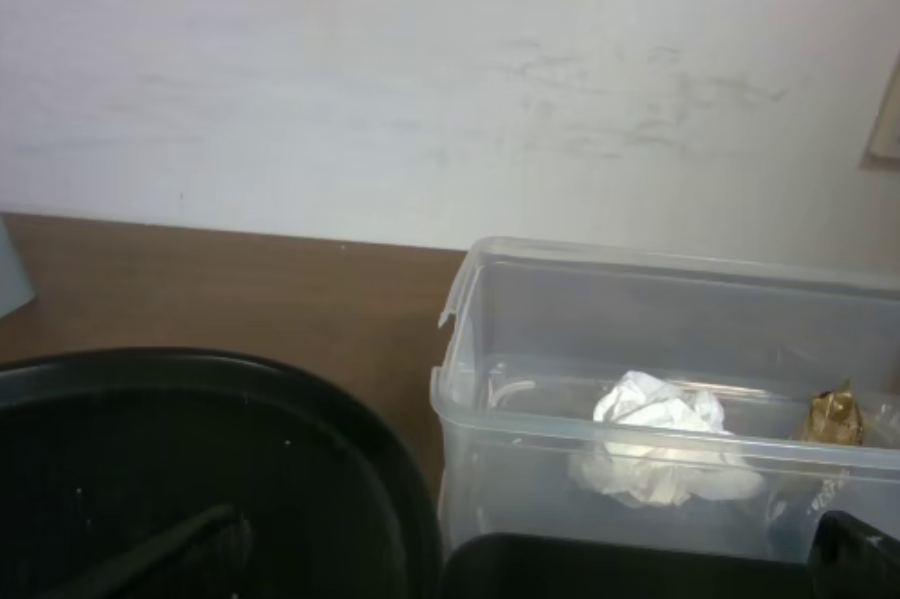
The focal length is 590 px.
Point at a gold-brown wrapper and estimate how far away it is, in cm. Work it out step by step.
Pixel: (834, 423)
Edge pixels: (808, 413), (861, 413)
Size in pixels = 861 - 808 = 53 px
True size: about 3.2 cm
Depth = focal length * true size / size in pixels = 590 * 3.2 / 53 = 35.6 cm
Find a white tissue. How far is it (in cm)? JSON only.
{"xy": [637, 471], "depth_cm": 23.2}
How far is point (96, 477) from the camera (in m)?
0.31
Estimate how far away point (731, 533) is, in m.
0.25
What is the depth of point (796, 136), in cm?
56.8
